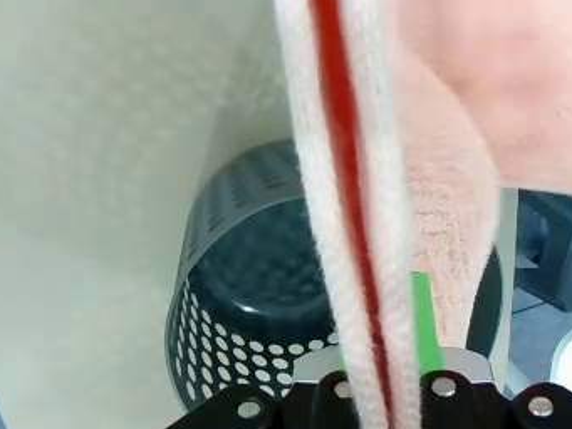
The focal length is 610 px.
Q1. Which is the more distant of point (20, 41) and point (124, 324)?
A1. point (124, 324)

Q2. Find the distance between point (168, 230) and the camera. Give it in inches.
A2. about 22.0 inches

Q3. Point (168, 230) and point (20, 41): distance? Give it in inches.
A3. about 8.6 inches

